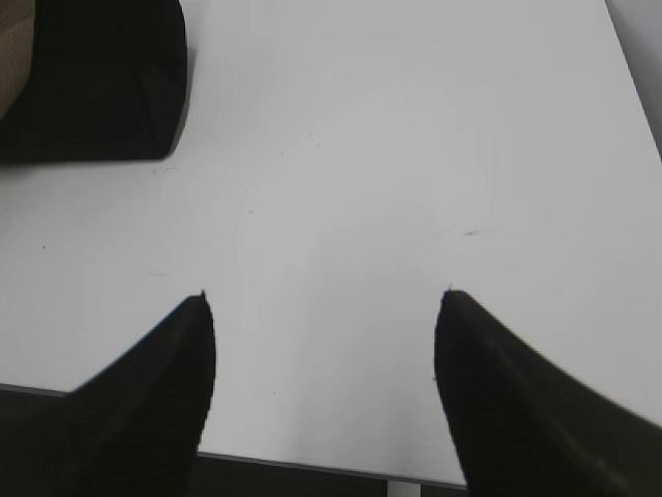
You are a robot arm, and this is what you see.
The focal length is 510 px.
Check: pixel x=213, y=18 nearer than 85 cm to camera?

Yes

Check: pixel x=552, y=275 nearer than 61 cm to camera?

Yes

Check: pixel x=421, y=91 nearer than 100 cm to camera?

Yes

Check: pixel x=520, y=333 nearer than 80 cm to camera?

Yes

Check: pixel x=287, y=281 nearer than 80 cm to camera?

Yes

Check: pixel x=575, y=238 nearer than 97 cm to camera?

Yes

